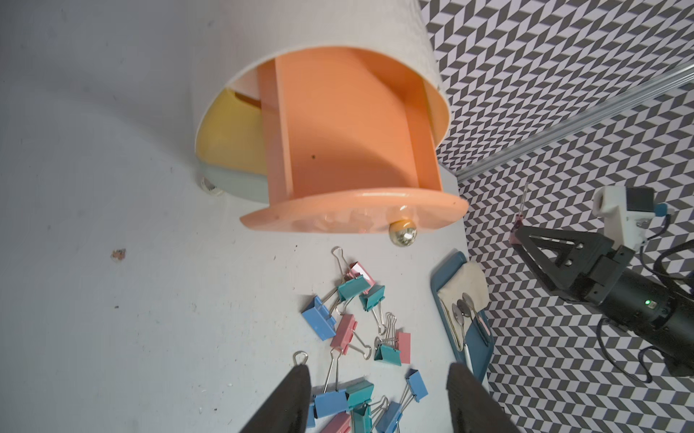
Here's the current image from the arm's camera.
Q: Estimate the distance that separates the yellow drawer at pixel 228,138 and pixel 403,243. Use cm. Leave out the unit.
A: 15.8
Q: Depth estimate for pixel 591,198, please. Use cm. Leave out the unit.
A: 66.2
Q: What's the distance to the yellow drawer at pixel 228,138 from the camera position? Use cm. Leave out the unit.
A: 18.8
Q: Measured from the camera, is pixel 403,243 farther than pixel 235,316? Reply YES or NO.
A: NO
